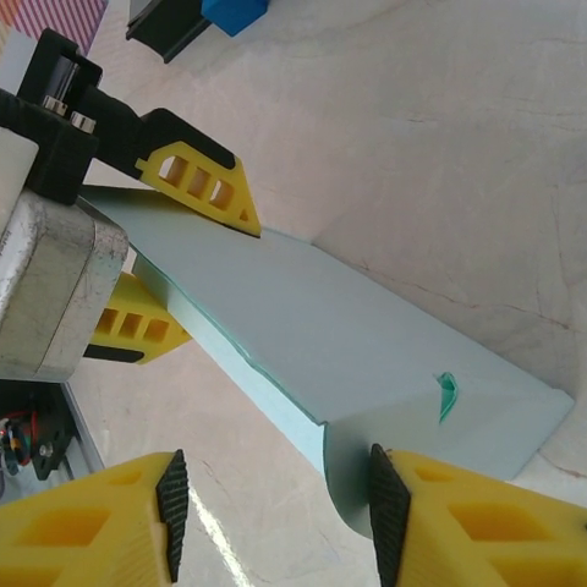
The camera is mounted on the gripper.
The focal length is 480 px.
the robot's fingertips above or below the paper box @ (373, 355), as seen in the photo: below
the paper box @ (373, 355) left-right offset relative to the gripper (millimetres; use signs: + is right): 27
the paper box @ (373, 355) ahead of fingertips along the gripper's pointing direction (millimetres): 42
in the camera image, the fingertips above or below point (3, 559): above
